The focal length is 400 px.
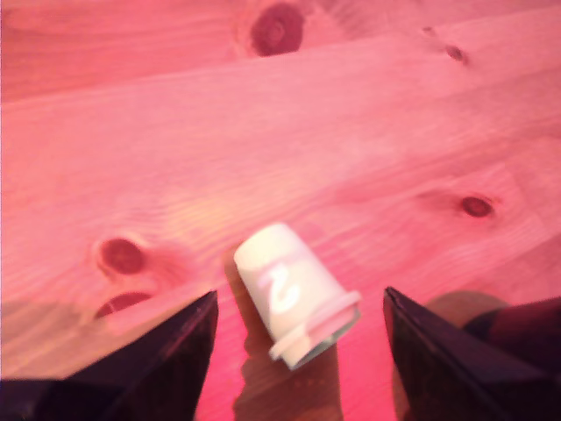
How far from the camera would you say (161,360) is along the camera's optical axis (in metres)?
0.091

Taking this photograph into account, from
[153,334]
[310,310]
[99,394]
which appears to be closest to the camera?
[99,394]

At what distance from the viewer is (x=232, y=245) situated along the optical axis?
16.0 cm

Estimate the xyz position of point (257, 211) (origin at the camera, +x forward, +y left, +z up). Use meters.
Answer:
(0.168, 0.009, 0.000)

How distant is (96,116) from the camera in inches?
6.51

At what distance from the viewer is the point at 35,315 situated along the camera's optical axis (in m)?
0.132

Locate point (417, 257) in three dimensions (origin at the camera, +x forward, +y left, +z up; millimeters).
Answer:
(180, -62, -21)

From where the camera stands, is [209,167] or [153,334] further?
[209,167]

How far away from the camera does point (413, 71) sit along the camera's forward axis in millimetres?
227

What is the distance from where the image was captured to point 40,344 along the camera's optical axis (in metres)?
0.130

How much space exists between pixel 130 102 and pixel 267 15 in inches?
3.60

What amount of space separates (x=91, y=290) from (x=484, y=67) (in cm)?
24.6

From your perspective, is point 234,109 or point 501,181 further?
point 501,181

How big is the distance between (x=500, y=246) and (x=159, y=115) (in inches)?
6.77

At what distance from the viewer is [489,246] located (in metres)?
0.193

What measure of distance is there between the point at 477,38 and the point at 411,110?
0.088m

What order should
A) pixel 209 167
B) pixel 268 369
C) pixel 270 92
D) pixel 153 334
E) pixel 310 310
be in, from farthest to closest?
1. pixel 270 92
2. pixel 209 167
3. pixel 268 369
4. pixel 310 310
5. pixel 153 334

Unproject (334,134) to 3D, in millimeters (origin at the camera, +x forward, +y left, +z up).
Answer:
(195, -27, 37)

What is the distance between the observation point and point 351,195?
0.603ft

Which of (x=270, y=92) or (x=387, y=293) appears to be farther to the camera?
(x=270, y=92)

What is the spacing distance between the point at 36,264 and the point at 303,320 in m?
0.094

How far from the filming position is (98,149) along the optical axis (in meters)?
0.160
